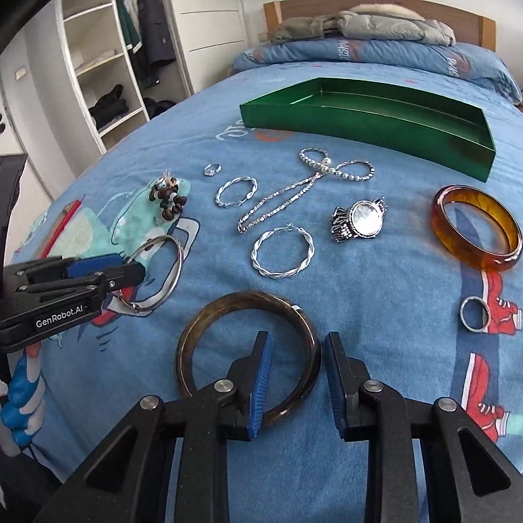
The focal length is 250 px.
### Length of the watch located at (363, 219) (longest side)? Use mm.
34 mm

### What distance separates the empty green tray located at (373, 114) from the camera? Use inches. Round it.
8 in

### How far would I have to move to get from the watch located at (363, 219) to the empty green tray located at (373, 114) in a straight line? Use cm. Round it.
13 cm

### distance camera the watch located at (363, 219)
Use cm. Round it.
15 cm

